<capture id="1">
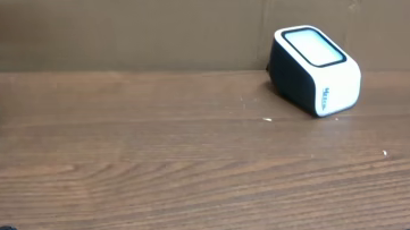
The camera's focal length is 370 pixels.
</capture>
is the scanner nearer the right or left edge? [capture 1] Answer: Right
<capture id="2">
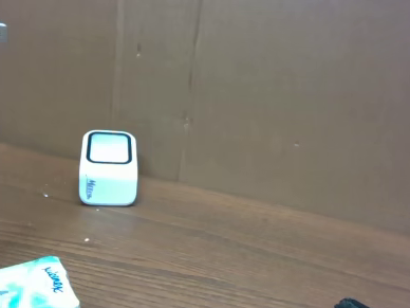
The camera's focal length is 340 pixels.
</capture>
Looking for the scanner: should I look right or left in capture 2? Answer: Left
